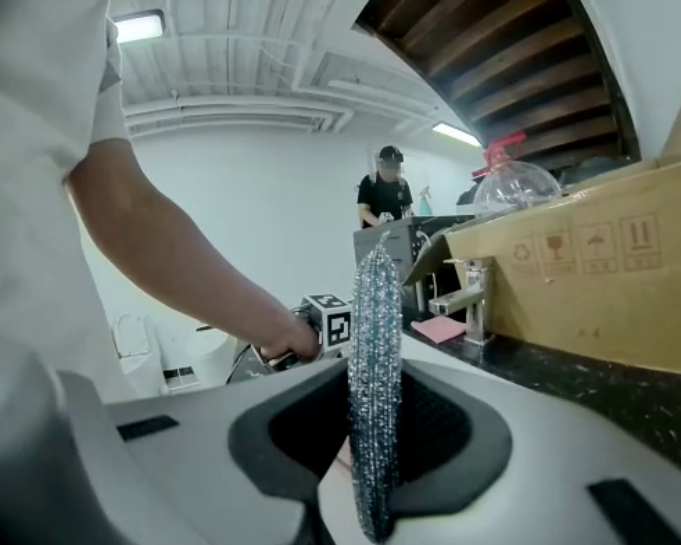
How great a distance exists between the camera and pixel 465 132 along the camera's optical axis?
239.5 cm

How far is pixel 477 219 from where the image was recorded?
18.89 inches

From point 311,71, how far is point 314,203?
1.35m

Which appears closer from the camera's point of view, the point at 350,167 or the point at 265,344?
the point at 265,344

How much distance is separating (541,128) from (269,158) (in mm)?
2721

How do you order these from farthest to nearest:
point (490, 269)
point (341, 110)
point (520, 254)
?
point (341, 110) > point (490, 269) > point (520, 254)

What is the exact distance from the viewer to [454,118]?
90.05 inches

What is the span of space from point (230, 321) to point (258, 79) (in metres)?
2.53

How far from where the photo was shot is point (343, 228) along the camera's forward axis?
2.48m

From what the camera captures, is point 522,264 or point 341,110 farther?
point 341,110

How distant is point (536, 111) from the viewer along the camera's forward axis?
37.61 inches

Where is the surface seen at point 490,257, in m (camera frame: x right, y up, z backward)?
(0.277, 0.026, -0.328)

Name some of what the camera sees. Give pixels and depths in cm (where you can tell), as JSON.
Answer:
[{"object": "open cardboard box", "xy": [612, 271]}, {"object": "scrubber", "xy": [375, 354], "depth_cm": 8.3}, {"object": "person", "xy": [384, 200]}]

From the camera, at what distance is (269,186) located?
218.5 centimetres

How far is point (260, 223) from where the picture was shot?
217.6 cm

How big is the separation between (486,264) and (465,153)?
4.18m

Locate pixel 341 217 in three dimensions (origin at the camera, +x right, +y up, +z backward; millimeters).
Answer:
(7, 664, -2469)

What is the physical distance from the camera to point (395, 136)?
8.786 feet
